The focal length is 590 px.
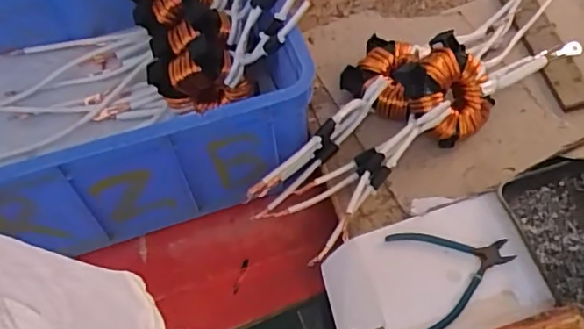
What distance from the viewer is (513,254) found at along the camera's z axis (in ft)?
2.193

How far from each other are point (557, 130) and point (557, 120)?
0.022 meters

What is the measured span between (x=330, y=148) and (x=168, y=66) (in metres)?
0.247

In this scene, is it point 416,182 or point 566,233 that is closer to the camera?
point 566,233

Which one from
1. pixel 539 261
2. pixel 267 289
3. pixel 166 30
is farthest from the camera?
pixel 166 30

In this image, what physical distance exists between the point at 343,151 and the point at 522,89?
0.283 m

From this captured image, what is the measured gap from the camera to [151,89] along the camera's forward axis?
3.005ft

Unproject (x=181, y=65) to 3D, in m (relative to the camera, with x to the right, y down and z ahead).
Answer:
(-0.146, -0.133, 0.818)

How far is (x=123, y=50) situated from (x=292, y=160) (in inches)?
15.99

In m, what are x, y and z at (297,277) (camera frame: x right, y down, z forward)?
(0.008, 0.144, 0.755)

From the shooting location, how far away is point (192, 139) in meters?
0.691

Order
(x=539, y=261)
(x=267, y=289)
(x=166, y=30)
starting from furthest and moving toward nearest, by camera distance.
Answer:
(x=166, y=30) → (x=267, y=289) → (x=539, y=261)

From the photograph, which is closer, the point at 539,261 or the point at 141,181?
the point at 539,261

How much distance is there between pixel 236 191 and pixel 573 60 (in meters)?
0.535

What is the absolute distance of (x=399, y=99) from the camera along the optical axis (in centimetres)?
80.6

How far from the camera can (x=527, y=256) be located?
0.662 metres

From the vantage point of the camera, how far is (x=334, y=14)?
964mm

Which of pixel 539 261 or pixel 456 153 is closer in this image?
pixel 539 261

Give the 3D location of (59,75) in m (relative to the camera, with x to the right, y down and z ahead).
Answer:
(-0.368, -0.141, 0.991)

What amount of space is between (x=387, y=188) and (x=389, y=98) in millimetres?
129

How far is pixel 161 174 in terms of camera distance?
2.461 ft

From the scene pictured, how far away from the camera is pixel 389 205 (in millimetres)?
756

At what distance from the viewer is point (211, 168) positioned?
0.759 meters
